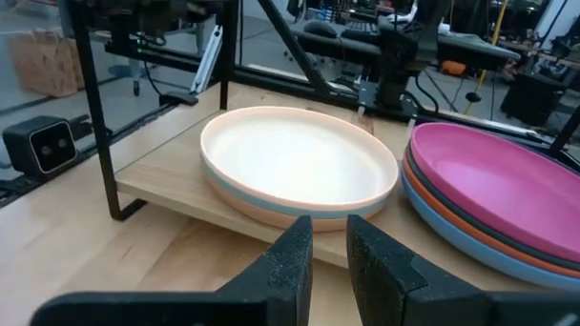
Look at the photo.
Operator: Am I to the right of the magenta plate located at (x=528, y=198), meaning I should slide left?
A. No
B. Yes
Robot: A
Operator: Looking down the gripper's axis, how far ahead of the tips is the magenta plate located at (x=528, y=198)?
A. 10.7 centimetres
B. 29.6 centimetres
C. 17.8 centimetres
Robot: C
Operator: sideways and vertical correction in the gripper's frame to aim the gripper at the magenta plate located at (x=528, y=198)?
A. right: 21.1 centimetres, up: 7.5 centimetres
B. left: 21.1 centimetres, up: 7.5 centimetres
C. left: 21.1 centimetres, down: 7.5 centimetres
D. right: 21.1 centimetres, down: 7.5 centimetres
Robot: D
